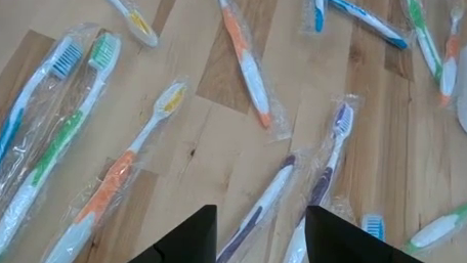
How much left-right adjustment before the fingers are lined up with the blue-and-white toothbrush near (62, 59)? left: 131 mm
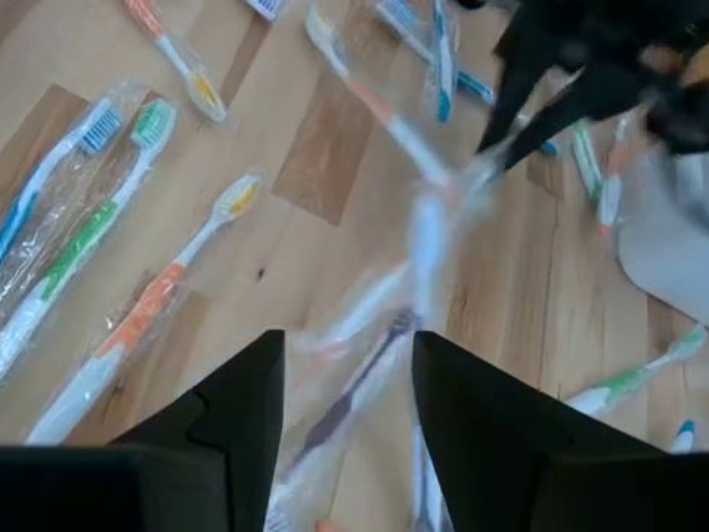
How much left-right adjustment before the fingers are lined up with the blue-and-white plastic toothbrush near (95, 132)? left: 119 mm
